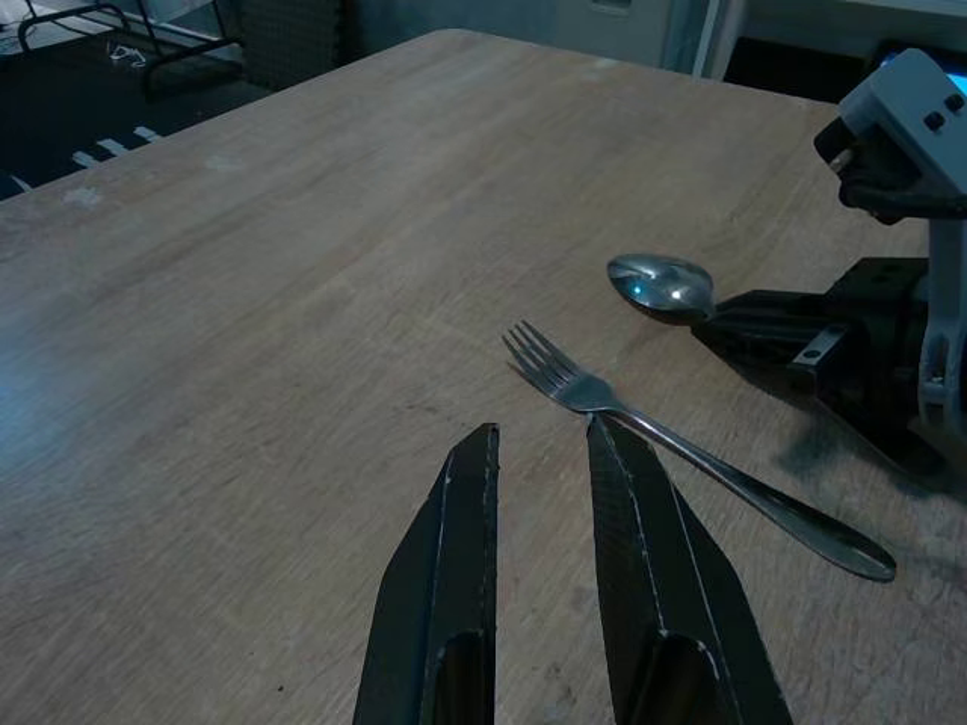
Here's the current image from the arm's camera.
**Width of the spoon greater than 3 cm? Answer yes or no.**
Yes.

